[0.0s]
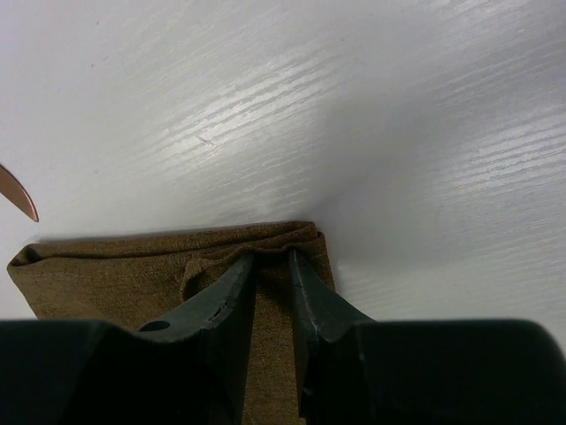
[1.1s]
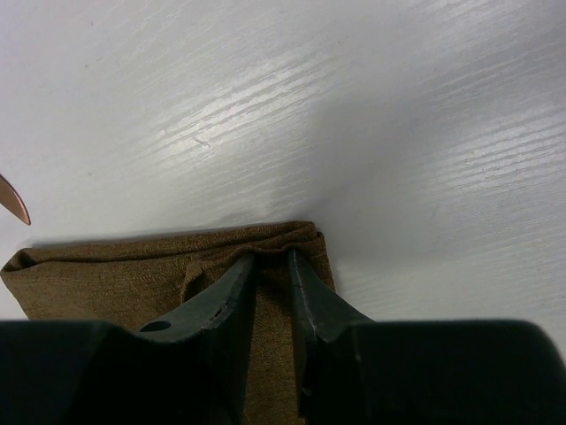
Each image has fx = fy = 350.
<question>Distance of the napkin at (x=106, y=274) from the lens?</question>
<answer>That's 7 inches.</answer>
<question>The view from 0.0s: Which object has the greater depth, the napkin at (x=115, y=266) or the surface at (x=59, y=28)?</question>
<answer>The napkin at (x=115, y=266) is farther.</answer>
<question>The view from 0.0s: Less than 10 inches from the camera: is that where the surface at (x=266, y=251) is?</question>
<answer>yes</answer>
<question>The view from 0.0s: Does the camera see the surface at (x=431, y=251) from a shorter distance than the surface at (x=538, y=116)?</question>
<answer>no</answer>
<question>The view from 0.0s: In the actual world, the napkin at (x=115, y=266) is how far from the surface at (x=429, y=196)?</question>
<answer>It's about 6 inches.</answer>
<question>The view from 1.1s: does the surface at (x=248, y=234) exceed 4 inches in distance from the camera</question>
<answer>yes</answer>
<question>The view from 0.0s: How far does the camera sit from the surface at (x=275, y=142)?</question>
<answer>5 inches or so.</answer>
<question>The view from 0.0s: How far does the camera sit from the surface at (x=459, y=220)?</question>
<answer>Looks like 5 inches.</answer>
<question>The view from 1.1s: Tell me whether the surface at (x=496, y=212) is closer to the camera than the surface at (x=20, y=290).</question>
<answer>yes</answer>
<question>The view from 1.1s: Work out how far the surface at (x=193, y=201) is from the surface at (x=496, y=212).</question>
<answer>Close to 5 inches.</answer>
